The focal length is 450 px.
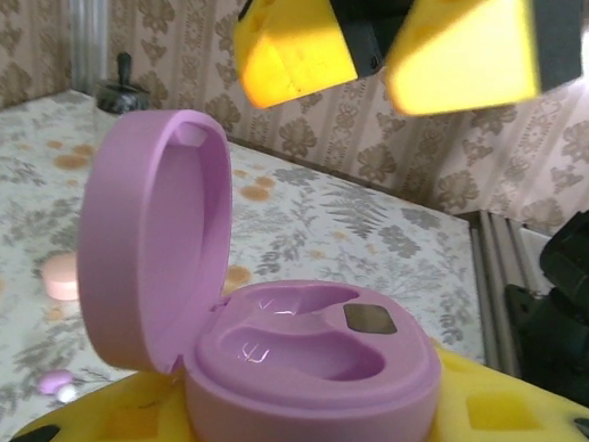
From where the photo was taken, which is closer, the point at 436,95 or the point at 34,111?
the point at 436,95

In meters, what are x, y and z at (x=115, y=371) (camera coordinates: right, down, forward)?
(-0.134, 0.113, 0.338)

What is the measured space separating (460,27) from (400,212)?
568 mm

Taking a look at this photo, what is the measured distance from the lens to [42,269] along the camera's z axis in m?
0.376

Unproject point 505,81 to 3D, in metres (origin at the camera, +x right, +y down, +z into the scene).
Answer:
(0.054, -0.036, 0.111)

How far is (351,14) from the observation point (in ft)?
0.610

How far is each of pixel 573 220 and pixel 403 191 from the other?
36.3cm

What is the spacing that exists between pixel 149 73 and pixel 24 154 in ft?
0.963

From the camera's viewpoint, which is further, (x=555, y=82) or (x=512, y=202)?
(x=512, y=202)

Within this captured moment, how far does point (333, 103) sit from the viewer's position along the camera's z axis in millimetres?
714

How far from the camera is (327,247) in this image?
0.536 metres

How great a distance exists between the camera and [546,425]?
60 mm

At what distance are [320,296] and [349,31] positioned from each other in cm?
13.2

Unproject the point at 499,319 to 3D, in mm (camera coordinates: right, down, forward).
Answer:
(228, 109, 487)

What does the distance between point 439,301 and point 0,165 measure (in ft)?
1.762

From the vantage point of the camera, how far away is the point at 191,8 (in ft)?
2.328

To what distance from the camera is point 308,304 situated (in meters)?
0.100

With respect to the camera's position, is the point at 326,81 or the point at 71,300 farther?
the point at 71,300

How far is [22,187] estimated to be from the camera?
50.6cm

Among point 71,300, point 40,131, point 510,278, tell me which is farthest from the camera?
point 40,131

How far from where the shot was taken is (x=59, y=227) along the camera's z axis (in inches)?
18.22

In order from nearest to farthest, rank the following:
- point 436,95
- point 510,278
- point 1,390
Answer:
point 436,95 → point 1,390 → point 510,278

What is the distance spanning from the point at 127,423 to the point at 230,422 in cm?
2.1
